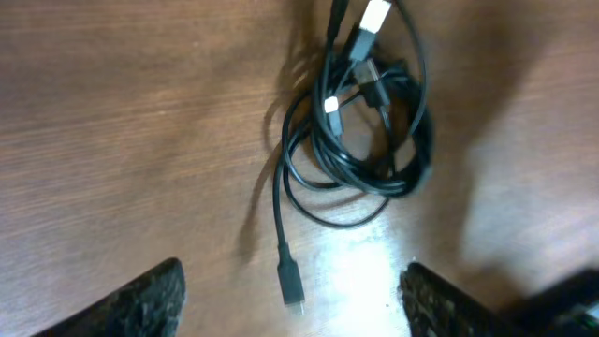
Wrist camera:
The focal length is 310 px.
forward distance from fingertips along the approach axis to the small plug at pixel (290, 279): 78 mm
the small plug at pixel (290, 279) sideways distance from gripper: 6 mm left
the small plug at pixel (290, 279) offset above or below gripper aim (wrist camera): 82 mm down
